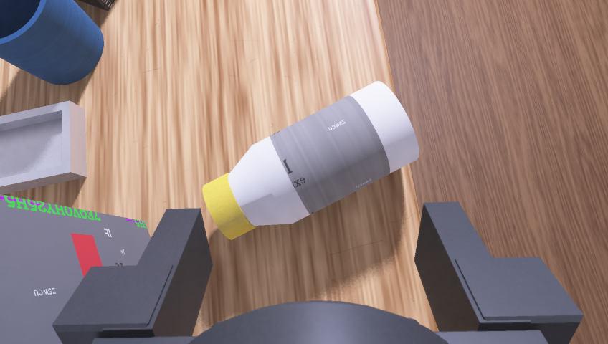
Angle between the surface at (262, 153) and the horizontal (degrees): 27°
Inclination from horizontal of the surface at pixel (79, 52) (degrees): 87°
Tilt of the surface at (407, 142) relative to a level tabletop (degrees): 47°
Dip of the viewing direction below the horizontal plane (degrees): 75°
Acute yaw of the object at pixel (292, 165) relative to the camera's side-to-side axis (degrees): 26°
